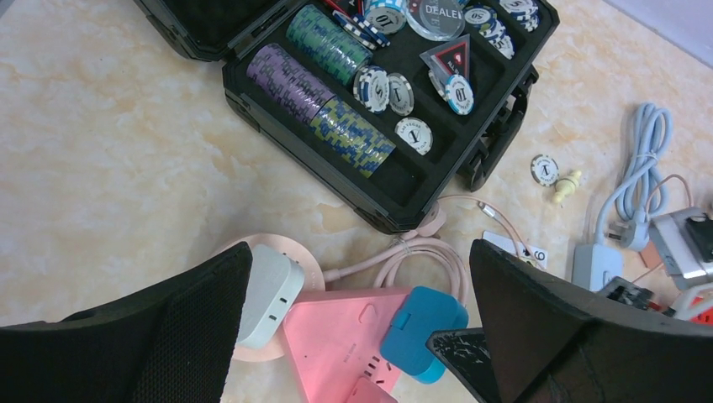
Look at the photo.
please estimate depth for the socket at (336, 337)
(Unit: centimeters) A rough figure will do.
28

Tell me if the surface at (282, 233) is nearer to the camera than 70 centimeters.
Yes.

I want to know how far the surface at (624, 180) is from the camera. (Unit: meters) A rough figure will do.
0.46

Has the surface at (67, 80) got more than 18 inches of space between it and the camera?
No.

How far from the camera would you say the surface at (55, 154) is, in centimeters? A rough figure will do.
29

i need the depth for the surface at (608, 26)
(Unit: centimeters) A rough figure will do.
53

